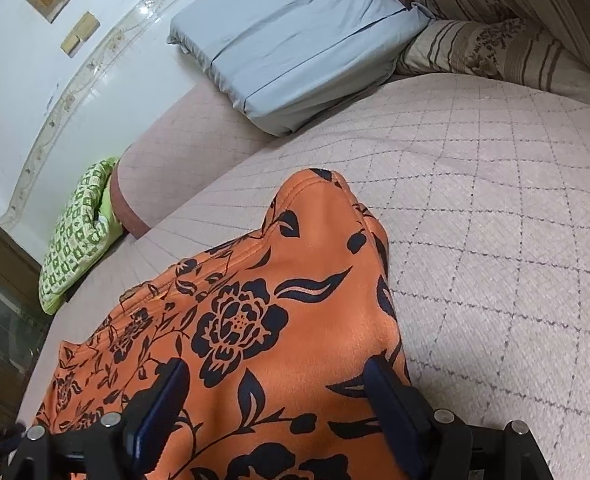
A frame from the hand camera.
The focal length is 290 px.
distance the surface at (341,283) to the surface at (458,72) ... 41.1 cm.
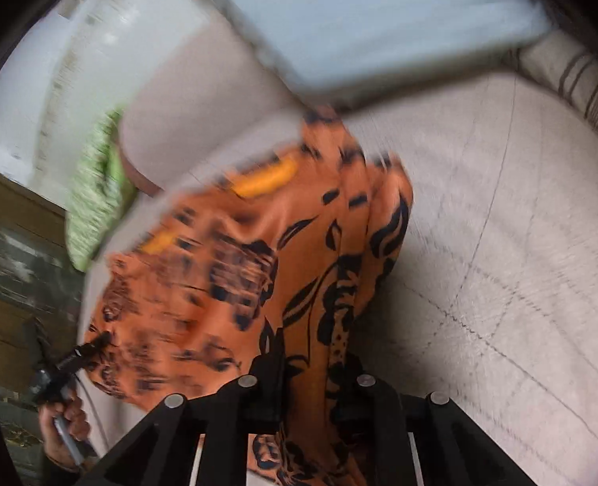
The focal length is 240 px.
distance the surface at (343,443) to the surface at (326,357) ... 3.5 cm.
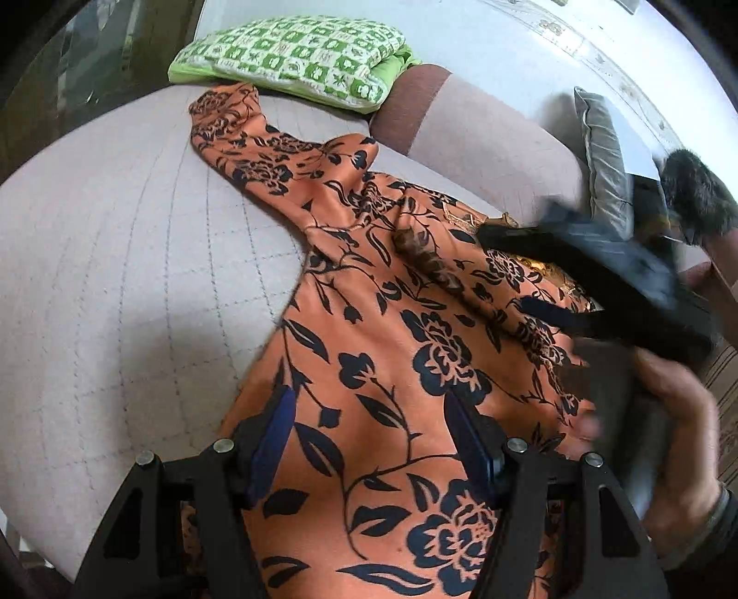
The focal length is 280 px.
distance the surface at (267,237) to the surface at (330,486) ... 17.8 cm.
